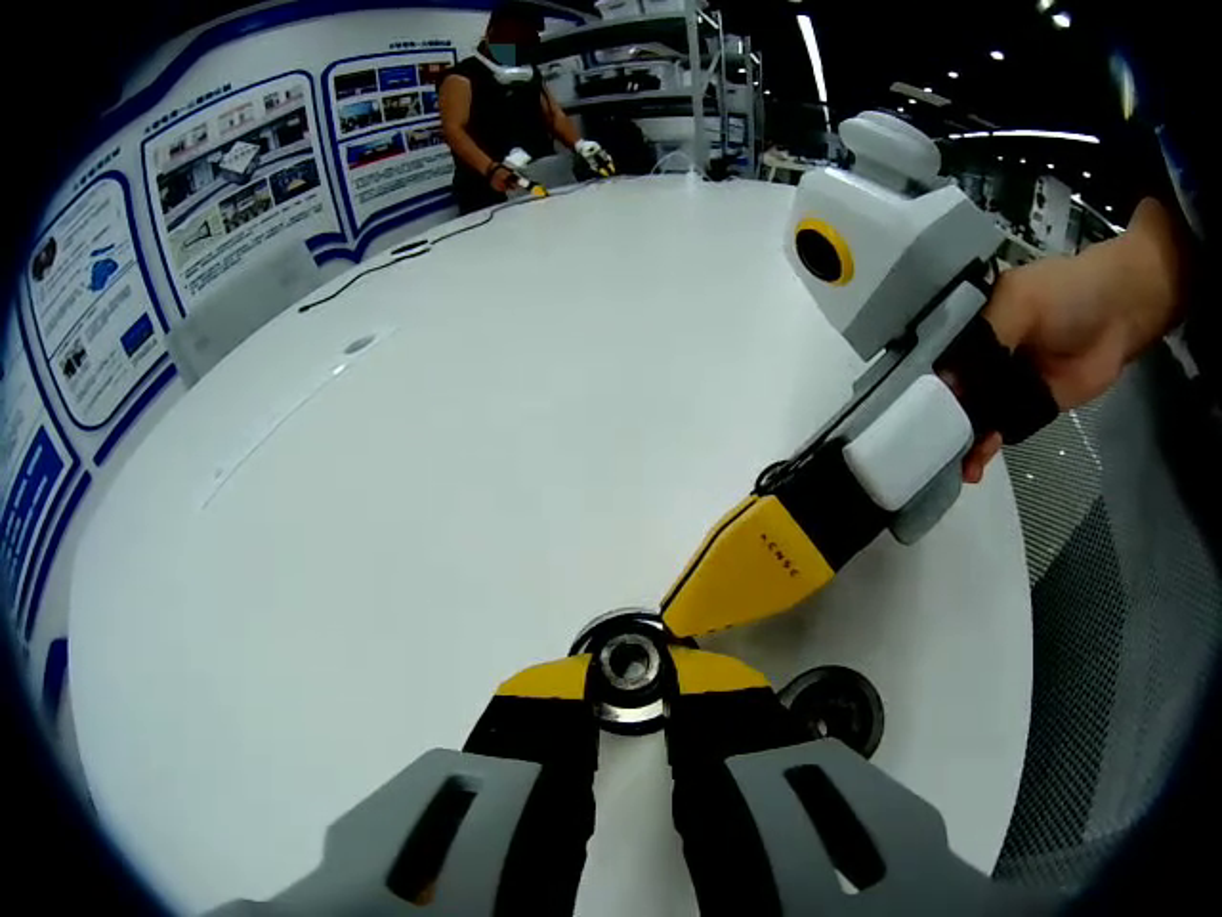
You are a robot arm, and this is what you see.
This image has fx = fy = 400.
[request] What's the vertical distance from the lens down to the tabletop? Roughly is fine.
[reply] roughly 151 mm
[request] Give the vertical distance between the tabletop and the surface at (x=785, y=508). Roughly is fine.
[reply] roughly 74 mm
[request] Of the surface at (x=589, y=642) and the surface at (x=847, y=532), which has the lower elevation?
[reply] the surface at (x=589, y=642)
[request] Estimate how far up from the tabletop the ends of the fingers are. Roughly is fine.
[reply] roughly 27 mm
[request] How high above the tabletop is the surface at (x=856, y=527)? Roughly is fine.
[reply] roughly 74 mm
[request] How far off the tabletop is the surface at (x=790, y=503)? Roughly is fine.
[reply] roughly 75 mm
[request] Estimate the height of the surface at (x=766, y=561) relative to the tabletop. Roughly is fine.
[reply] roughly 65 mm
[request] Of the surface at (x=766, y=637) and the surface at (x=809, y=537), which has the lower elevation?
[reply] the surface at (x=766, y=637)
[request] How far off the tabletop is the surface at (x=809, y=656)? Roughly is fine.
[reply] roughly 0 mm
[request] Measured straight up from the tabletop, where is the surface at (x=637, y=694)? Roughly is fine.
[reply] roughly 19 mm
